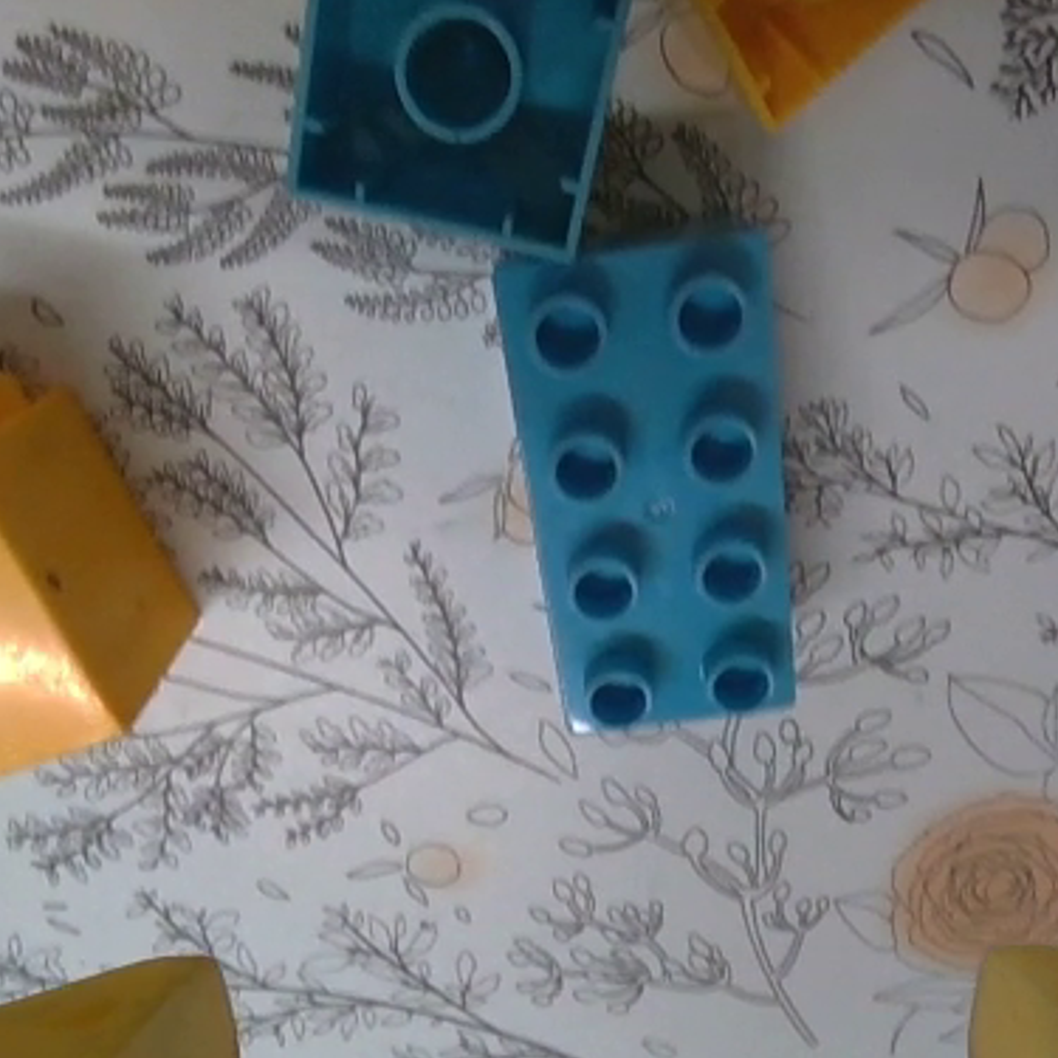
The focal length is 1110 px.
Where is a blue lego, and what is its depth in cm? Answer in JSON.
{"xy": [464, 26], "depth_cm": 11.4}
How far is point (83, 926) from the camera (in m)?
0.188
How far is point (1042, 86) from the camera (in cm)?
13.5
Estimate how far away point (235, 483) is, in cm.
15.4
